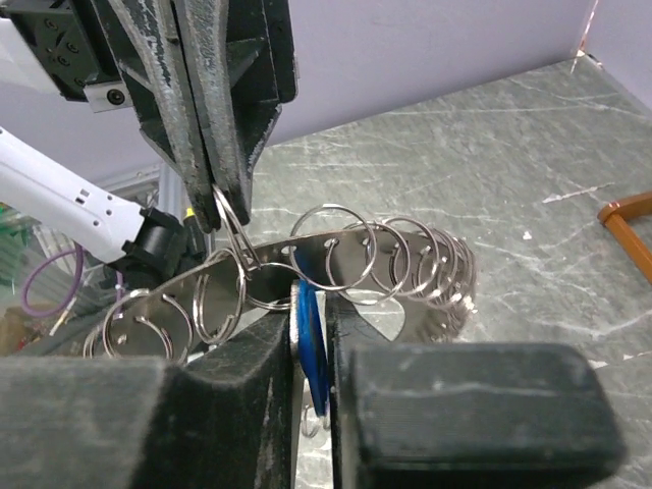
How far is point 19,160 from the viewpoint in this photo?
37.3 centimetres

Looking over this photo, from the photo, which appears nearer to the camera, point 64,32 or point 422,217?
point 64,32

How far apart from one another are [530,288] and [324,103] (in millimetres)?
464

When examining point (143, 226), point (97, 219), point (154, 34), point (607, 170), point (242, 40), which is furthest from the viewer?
point (607, 170)

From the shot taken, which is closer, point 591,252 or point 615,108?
point 591,252

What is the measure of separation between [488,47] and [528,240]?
38.7 cm

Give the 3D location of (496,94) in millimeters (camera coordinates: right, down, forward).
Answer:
(290, -262, 707)

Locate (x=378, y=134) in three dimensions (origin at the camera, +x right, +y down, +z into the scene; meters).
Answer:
(0.078, -0.186, 0.699)

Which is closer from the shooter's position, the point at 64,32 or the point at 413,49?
the point at 64,32

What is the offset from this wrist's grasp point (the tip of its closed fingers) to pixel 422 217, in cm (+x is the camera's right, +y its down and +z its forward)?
(13.3, -5.2, 43.8)

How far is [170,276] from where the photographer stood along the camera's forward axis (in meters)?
0.484

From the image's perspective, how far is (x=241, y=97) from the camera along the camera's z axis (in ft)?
0.493

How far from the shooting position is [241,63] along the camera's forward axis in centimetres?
13.7

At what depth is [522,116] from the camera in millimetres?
667

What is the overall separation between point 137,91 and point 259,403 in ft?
0.382

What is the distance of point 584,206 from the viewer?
21.77 inches

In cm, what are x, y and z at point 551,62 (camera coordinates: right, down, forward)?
(42.2, -34.6, 76.6)

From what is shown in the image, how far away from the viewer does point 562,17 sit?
69.9 centimetres

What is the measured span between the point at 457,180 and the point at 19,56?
535mm

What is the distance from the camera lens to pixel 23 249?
2.852 feet

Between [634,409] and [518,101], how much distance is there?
1.642ft

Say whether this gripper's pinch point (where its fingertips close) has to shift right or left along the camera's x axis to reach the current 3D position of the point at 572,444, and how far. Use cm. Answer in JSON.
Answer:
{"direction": "right", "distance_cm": 2.1}

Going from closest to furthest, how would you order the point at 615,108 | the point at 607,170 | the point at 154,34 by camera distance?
the point at 154,34 → the point at 607,170 → the point at 615,108

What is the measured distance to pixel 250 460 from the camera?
66 mm

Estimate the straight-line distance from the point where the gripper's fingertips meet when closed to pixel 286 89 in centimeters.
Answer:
7.8

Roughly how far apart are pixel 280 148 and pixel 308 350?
654 millimetres

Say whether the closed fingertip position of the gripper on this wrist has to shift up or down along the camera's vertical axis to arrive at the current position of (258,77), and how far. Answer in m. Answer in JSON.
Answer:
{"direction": "up", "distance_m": 0.077}
